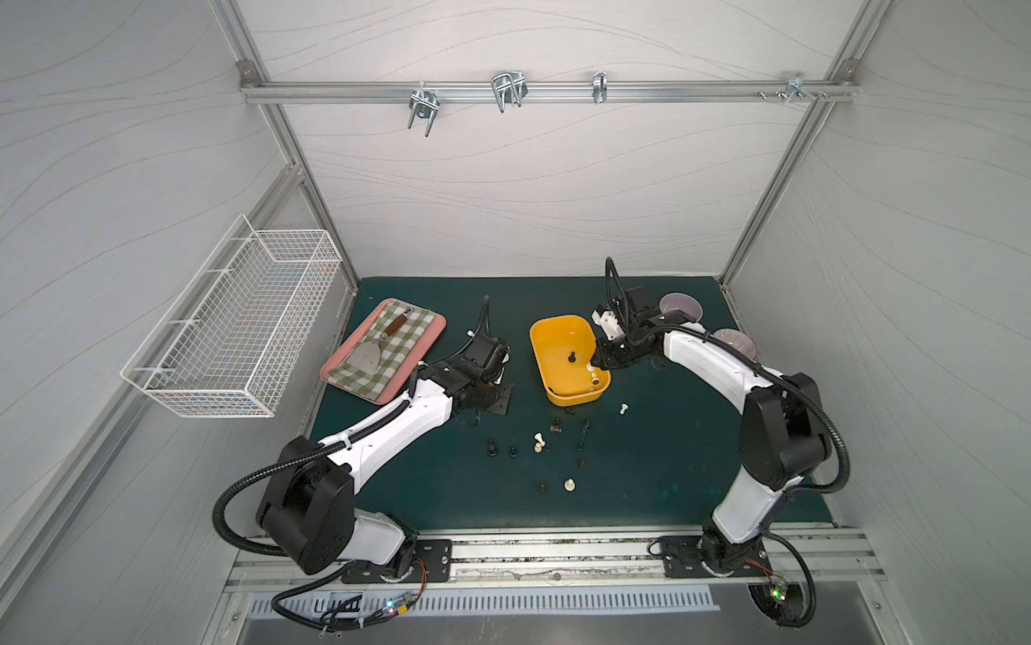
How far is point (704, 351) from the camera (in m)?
0.59
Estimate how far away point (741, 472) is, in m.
0.57
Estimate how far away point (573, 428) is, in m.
0.93
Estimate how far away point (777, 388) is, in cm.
51.0
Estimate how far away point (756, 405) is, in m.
0.48
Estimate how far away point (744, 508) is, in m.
0.59
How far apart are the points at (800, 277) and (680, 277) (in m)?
0.41
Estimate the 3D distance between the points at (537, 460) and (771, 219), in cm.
88.9
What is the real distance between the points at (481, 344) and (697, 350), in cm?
34.4
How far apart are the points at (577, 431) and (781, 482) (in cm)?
48.0
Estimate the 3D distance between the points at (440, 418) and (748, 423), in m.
0.41
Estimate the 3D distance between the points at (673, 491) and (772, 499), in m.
0.32
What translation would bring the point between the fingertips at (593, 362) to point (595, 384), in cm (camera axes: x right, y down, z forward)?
1.9, 6.5, 7.8
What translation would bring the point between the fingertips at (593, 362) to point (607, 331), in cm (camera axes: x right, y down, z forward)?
1.7, -7.4, -7.5
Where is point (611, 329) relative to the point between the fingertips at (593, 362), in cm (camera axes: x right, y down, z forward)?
3.0, -8.0, -6.6
